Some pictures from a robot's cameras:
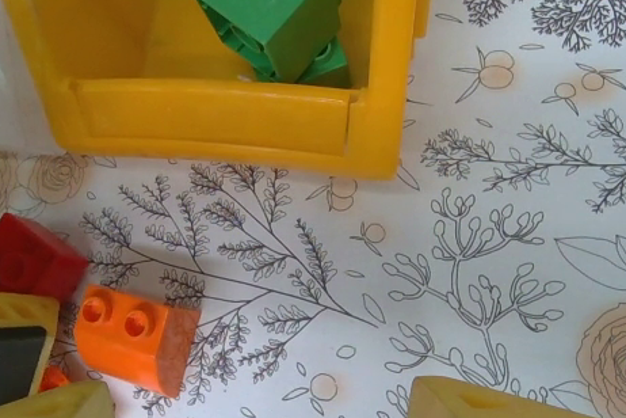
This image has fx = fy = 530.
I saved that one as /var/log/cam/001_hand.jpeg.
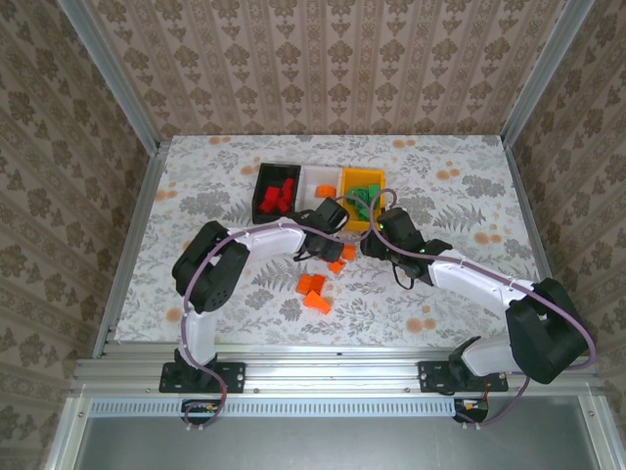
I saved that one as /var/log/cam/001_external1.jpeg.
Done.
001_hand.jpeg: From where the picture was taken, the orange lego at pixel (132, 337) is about 0.166 meters away.
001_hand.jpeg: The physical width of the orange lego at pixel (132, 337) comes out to 0.041 meters.
